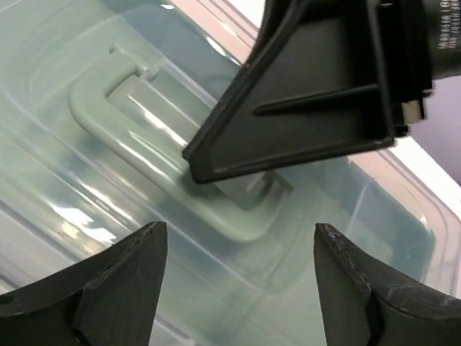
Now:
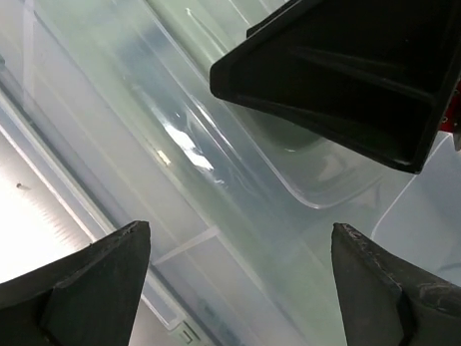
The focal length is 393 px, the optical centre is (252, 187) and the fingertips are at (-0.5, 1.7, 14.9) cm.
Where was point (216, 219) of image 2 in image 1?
[189, 330]
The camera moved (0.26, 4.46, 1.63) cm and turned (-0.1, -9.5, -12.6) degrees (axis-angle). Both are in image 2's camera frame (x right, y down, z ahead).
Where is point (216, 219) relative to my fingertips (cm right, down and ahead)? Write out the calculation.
Match in image 1: (189, 330)
Lens distortion: small
With the camera's turn undone = (189, 330) rotated by (0.1, 9.5, 12.6) degrees = (225, 317)
Shift in y = 317 - 219 = 98 px
Pixels from centre = 317 - 187 = 130 px
Depth = (focal length * move down - pixels from centre * move ahead) / shift = (393 * 4.46 - 130 * 1.63) / 98 = (1752.78 - 211.9) / 98 = 1540.88 / 98 = 15.7 cm
Right of the camera = (x - centre x) * depth / focal length = (216 - 252) * 15.7 / 393 = -1.4 cm
Down from the camera = (y - centre y) * depth / focal length = (219 - 187) * 15.7 / 393 = 1.3 cm
From the fingertips = (right, down, depth) - fingertips = (-1.4, 1.3, 15.7) - (-0.5, 1.7, 14.9) = (-0.9, -0.4, 0.8) cm
If I closed now, would that point be between the fingertips? maybe
